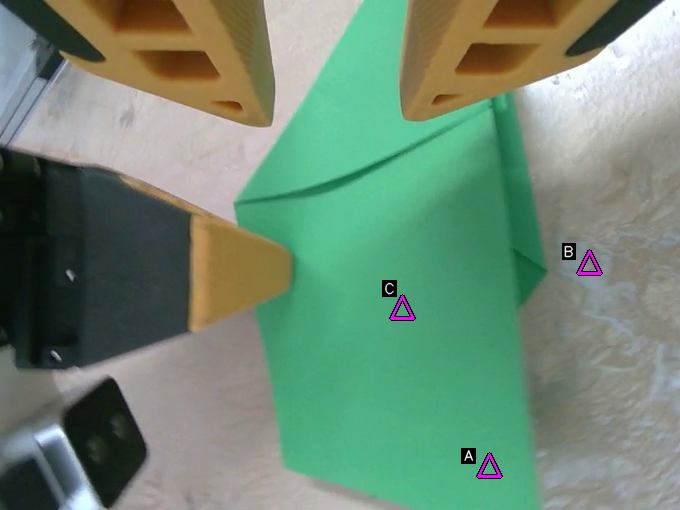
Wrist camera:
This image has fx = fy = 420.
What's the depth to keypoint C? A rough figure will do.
I'd say 130 mm.
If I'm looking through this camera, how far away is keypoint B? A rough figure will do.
The depth is 108 mm.
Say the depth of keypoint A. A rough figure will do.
About 117 mm.
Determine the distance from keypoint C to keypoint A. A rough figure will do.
Around 51 mm.
